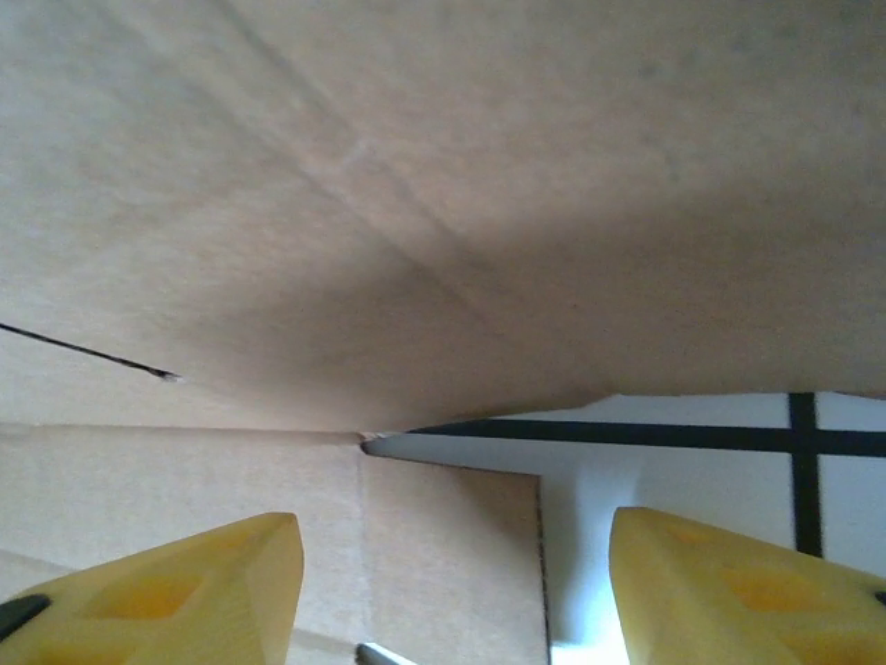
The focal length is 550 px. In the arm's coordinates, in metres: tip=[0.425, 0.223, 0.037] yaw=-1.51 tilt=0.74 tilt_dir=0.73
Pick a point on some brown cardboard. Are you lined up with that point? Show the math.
Brown cardboard: at (422, 567)
Where the gripper would land, going straight down: (511, 511)
Gap right in the picture ≈ -0.022 m
Gap up in the picture ≈ -0.015 m
Picture right, in the arm's axes = (cos(yaw), sin(yaw)) = (cos(-1.51), sin(-1.51)) = (0.061, -0.998)
Picture up, in the arm's axes = (-sin(yaw), cos(yaw)) = (0.998, 0.061)
Move = gap right * picture right + gap up * picture up = -0.022 * (0.061, -0.998) + (-0.015) * (0.998, 0.061) = (-0.016, 0.021) m
New position = tip + move = (0.425, 0.223) + (-0.016, 0.021) = (0.409, 0.244) m
Length of the move = sqrt((-0.016)^2 + 0.021^2) = 0.026 m
Lined up (within 0.02 m)? 0.026 >= 0.02, so no
